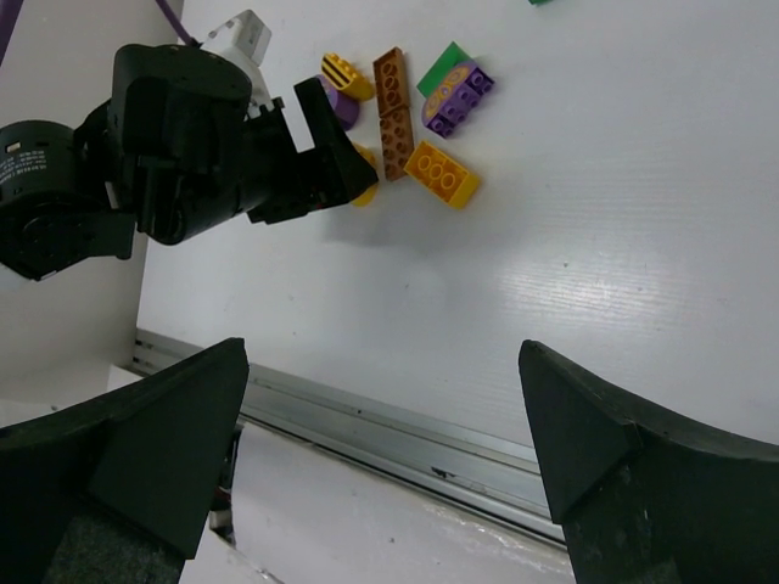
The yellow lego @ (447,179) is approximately 3.1cm in width.
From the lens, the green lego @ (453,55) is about 39.1cm away.
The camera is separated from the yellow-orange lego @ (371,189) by 46.6cm.
